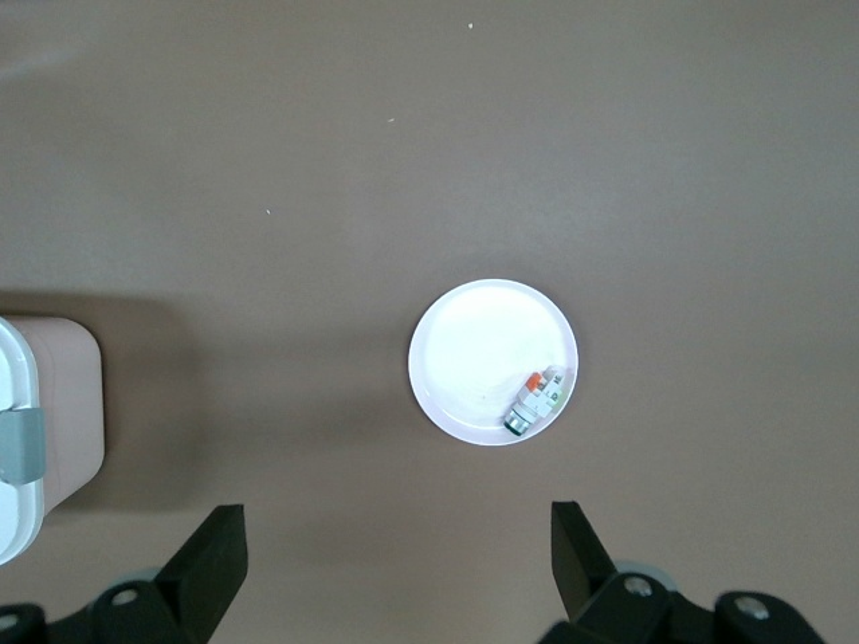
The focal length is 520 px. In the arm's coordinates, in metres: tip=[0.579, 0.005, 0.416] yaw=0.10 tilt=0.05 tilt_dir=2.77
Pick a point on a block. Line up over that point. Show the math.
Block: at (533, 401)
Where the gripper would land: (436, 342)
Gap right in the image: about 0.103 m
Gap up in the image: about -0.061 m
Image right, in the arm's axes = (cos(yaw), sin(yaw)) = (cos(0.10), sin(0.10)) = (0.995, 0.100)
Image up, in the arm's axes = (-sin(yaw), cos(yaw)) = (-0.100, 0.995)
Move = gap right * image right + gap up * image up = 0.103 * (0.995, 0.100) + (-0.061) * (-0.100, 0.995) = (0.109, -0.050) m
Goal = tip + move = (0.579, 0.005) + (0.109, -0.050) = (0.688, -0.045) m
Distance to move = sqrt(0.109^2 + (-0.050)^2) = 0.120 m
Lined up before moving (within 0.02 m)? 0.120 >= 0.02, so no
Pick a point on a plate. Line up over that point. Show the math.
Plate: at (469, 362)
Where the gripper would land: (436, 342)
Gap right in the image: about 0.036 m
Gap up in the image: about -0.024 m
Image right, in the arm's axes = (cos(yaw), sin(yaw)) = (cos(0.10), sin(0.10)) = (0.995, 0.100)
Image up, in the arm's axes = (-sin(yaw), cos(yaw)) = (-0.100, 0.995)
Move = gap right * image right + gap up * image up = 0.036 * (0.995, 0.100) + (-0.024) * (-0.100, 0.995) = (0.038, -0.020) m
Goal = tip + move = (0.579, 0.005) + (0.038, -0.020) = (0.617, -0.015) m
Distance to move = sqrt(0.038^2 + (-0.020)^2) = 0.043 m
Lined up before moving (within 0.02 m)? 0.043 >= 0.02, so no
